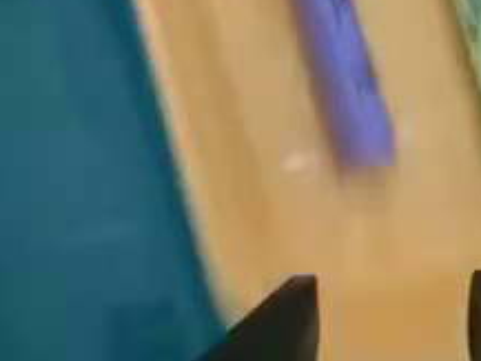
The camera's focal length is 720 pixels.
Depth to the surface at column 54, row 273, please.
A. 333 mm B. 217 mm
B. 217 mm
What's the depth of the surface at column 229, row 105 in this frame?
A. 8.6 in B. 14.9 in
A. 8.6 in
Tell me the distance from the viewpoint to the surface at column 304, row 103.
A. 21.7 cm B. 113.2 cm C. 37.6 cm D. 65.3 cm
A. 21.7 cm
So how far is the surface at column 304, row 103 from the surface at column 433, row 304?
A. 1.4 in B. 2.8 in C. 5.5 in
B. 2.8 in
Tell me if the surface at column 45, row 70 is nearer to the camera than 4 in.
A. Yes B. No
B. No
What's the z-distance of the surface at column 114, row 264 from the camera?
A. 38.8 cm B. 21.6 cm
B. 21.6 cm
